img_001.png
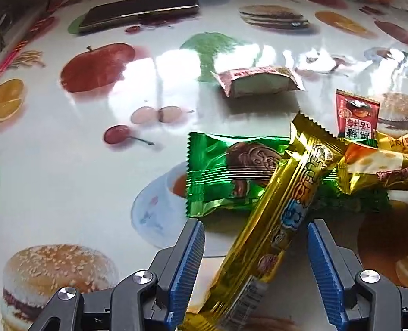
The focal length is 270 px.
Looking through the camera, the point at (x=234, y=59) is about 0.235 m away.
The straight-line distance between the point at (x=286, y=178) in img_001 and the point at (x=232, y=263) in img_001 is 0.046 m.
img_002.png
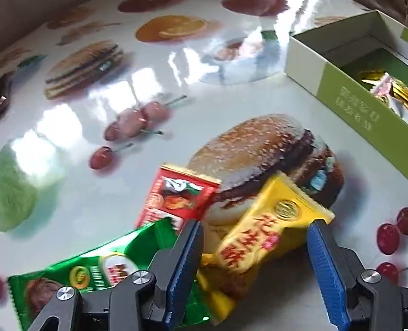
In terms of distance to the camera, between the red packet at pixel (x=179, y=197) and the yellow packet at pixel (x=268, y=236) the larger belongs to the red packet.
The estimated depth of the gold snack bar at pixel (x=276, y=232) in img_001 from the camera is 0.110 m.
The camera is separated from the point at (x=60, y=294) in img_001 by 0.072 m.
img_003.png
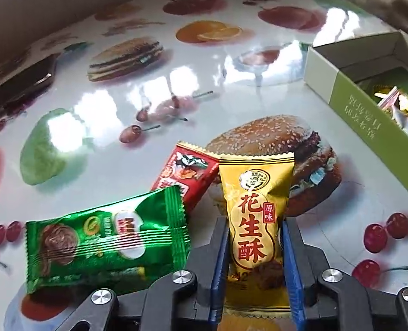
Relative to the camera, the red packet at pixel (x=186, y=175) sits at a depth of 0.160 m.
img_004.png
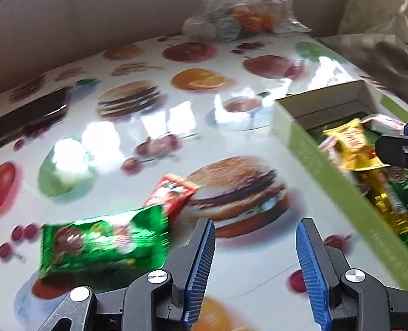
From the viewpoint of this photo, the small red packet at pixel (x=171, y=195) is 0.220 m away.
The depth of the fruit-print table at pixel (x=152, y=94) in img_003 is 0.234 m.
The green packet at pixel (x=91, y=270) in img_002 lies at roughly 0.120 m from the camera.
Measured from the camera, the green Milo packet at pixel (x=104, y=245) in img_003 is 0.140 m away.
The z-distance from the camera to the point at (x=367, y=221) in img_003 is 0.141 m.
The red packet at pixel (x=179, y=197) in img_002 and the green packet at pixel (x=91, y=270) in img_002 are 0.062 m apart.
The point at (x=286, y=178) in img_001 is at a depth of 0.119 m.
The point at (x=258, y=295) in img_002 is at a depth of 0.120 m.
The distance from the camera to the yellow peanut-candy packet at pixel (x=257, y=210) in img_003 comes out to 0.113 m.
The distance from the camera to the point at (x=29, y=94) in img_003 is 0.276 m.
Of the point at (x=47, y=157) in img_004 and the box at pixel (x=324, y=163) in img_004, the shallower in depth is the box at pixel (x=324, y=163) in img_004.
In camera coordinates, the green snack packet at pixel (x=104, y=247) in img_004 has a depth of 0.191 m.
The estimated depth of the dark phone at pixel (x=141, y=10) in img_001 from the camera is 0.298 m.
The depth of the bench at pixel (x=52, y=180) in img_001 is 0.165 m.
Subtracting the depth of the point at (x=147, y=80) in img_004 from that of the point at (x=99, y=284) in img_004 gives -0.197 m.
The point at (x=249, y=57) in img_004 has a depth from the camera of 0.410 m.
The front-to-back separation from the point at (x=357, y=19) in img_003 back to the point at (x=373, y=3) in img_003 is 0.145 m.
